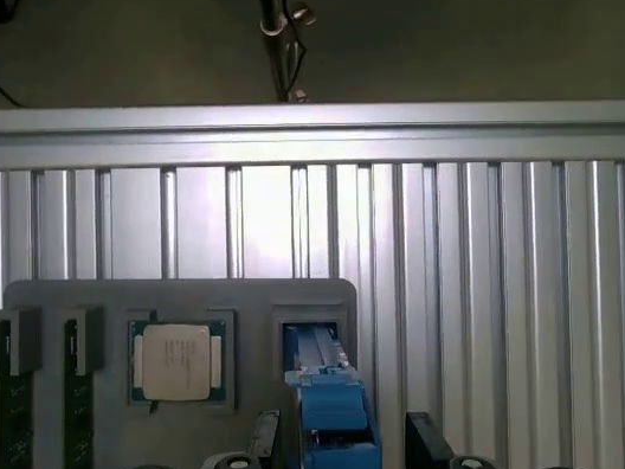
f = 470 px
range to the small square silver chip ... 9.9 inches.
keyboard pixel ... No keyboard visible.
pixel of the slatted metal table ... (497,250)
